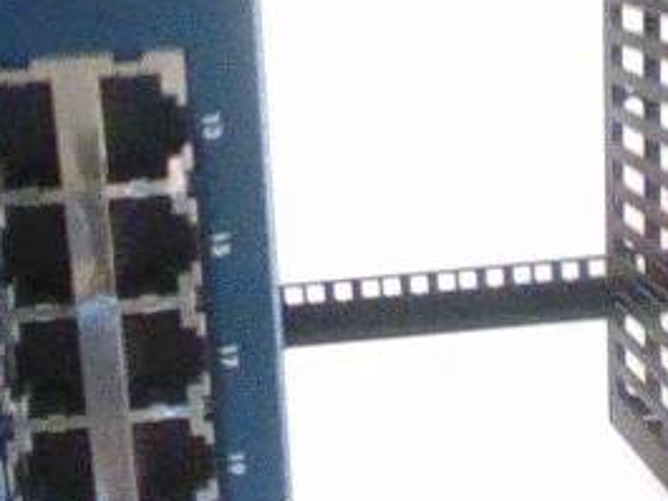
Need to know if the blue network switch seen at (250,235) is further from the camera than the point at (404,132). No
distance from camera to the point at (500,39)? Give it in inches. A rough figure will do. About 53 inches
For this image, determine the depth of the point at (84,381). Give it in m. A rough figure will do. About 0.19 metres
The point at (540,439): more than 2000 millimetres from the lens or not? Yes
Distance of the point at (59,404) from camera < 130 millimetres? No
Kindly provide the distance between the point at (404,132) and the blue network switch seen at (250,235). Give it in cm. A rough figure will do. About 120 centimetres
